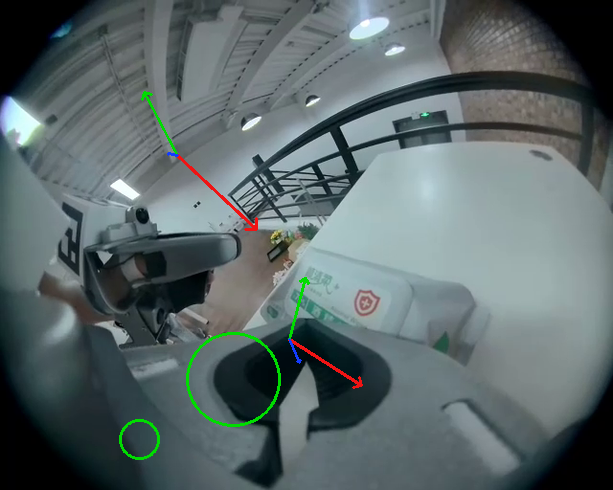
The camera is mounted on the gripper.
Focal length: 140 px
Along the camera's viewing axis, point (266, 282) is 1.68 m out.
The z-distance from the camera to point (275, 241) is 2.07 m.
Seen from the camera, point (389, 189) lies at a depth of 0.26 m.
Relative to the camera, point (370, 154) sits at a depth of 4.96 m.
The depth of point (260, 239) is 2.69 m.
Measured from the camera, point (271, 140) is 4.23 m away.
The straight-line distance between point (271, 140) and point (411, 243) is 5.59 m.
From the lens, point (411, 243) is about 0.16 m away.
